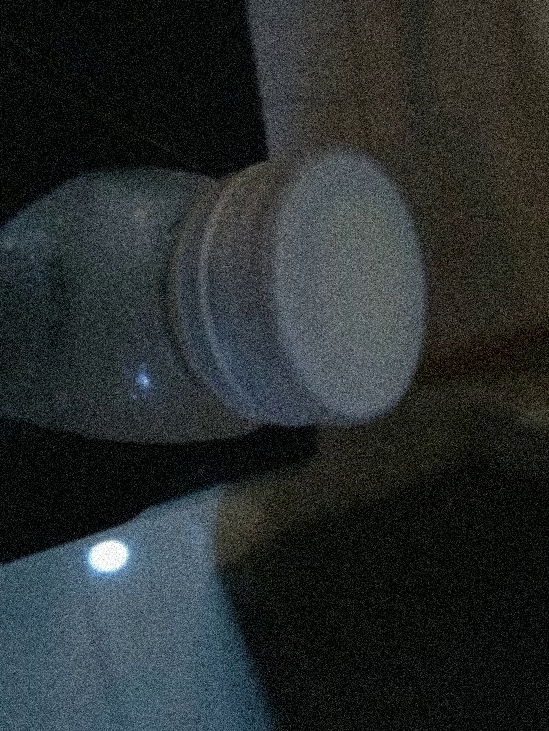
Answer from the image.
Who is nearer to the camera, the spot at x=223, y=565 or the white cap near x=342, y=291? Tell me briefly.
Looks like the white cap near x=342, y=291.
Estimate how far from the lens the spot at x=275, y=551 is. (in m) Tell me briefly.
Maybe 0.842 meters.
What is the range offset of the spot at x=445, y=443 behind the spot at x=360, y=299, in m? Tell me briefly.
Close to 0.758 meters.
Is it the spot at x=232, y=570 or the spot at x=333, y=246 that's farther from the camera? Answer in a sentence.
That would be the spot at x=232, y=570.
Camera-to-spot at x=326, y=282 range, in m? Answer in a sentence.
It's 0.064 meters away.
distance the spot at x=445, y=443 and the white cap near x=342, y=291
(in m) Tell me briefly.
Just about 0.833 meters.
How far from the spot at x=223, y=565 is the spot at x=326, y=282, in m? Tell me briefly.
About 0.896 meters.
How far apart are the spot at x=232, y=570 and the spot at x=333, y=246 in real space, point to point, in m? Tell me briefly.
Close to 0.891 meters.
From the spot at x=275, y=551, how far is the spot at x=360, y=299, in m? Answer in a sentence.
It comes to 0.848 meters.
